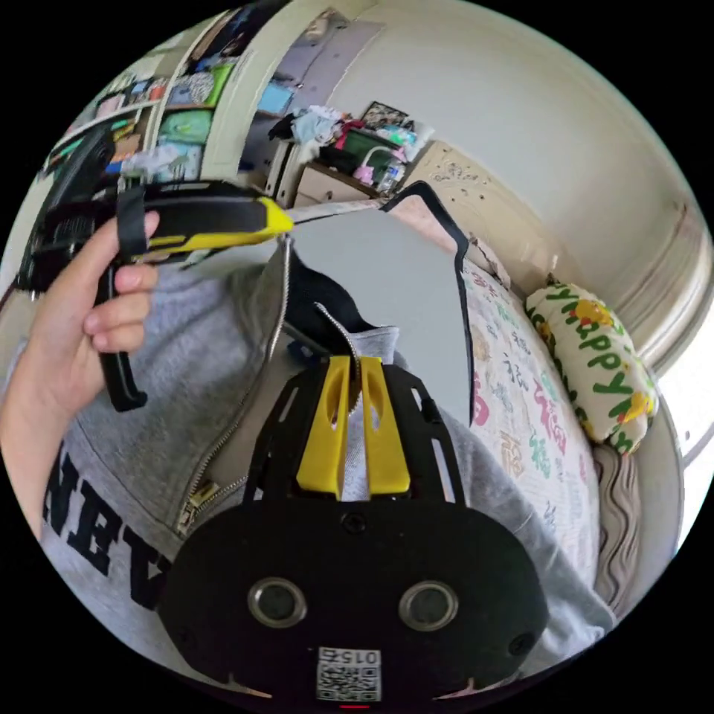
Q: Find the depth of the point at (184, 413). In millimeters, please. Reply in plain English.
A: Approximately 148 millimetres.
Q: Find the depth of the point at (533, 286). In millimeters, please. Reply in plain English.
A: Approximately 1510 millimetres.
Q: Find the depth of the point at (267, 387). In millimeters, please. Reply in plain English.
A: Approximately 207 millimetres.
Q: Find the depth of the point at (360, 275). In millimeters, please. Reply in plain English.
A: Approximately 423 millimetres.
Q: Find the depth of the point at (234, 469). In millimeters, please. Reply in plain English.
A: Approximately 149 millimetres.
Q: Find the depth of the point at (180, 448). In millimeters, please. Reply in plain English.
A: Approximately 131 millimetres.
Q: From this vantage point, how far off is the point at (538, 418)? In millimeters, please. Reply in plain English.
A: Somewhere near 450 millimetres.
Q: Give me the direct distance from the point at (184, 413) to the point at (267, 387). In millimeters, please. Reply in plain English.
A: approx 89 millimetres
